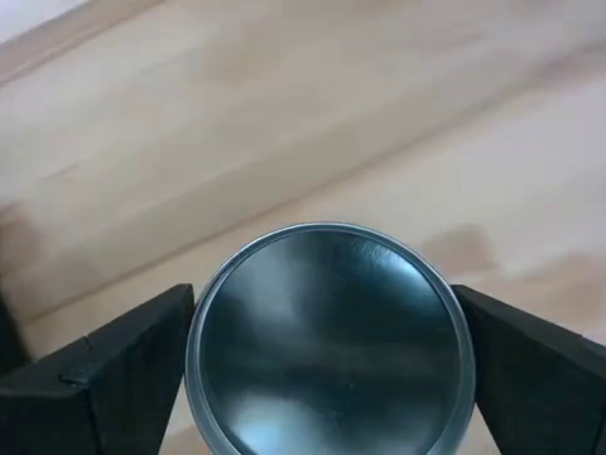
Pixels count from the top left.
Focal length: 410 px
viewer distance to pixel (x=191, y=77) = 0.252 metres
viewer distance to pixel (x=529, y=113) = 0.264 metres
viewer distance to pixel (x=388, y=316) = 0.097 metres
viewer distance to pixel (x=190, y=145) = 0.253 metres
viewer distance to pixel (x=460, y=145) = 0.262 metres
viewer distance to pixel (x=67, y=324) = 0.250 metres
